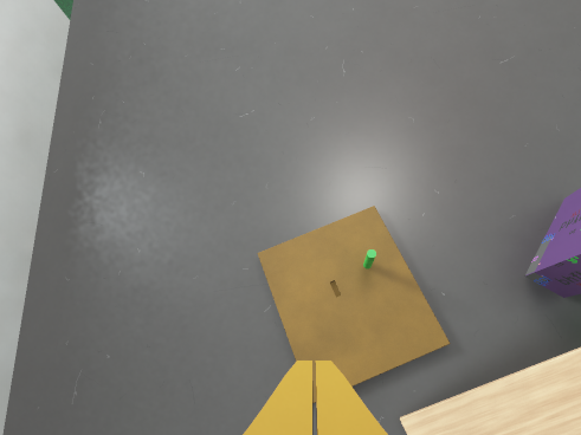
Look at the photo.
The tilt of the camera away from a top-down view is 27 deg.
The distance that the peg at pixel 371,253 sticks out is 0.036m.
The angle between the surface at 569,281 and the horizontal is 90 deg.
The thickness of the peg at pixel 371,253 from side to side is 0.008m.
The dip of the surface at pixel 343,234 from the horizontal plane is 0 deg.
